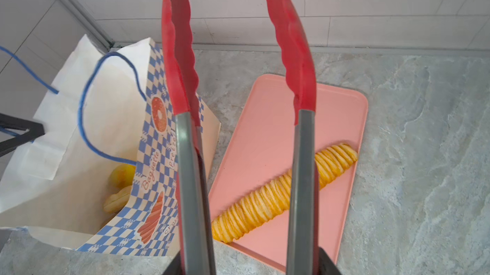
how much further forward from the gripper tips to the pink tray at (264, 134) 0.409 m
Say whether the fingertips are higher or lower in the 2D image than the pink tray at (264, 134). Lower
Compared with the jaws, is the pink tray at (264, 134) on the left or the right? Right
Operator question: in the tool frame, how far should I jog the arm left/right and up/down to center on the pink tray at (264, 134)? Right 0.025 m, down 0.172 m
